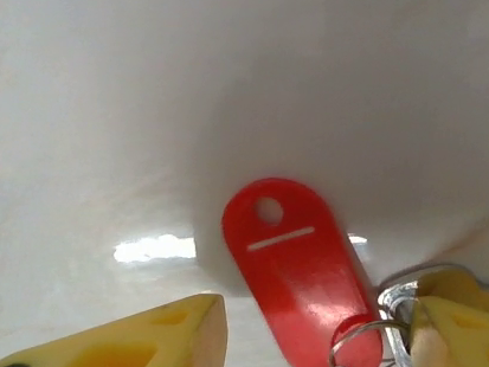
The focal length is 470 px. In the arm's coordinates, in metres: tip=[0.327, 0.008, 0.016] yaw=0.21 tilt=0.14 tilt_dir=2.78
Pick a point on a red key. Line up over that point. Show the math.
Red key: at (297, 275)
Going straight down, the gripper lands at: (319, 312)
Gap right in the picture ≈ -0.005 m
Gap up in the picture ≈ 0.008 m
Picture right, in the arm's axes = (cos(yaw), sin(yaw)) = (cos(0.21), sin(0.21)) = (0.978, 0.208)
Picture up, in the arm's axes = (-sin(yaw), cos(yaw)) = (-0.208, 0.978)
Move = gap right · picture right + gap up · picture up = -0.005 · (0.978, 0.208) + 0.008 · (-0.208, 0.978) = (-0.007, 0.007) m
Target = tip + move = (0.327, 0.008) + (-0.007, 0.007) = (0.320, 0.015) m
Length of the move = √((-0.007)² + 0.007²) = 0.010 m
Lined up already (within 0.02 m)? 0.010 < 0.02, so yes
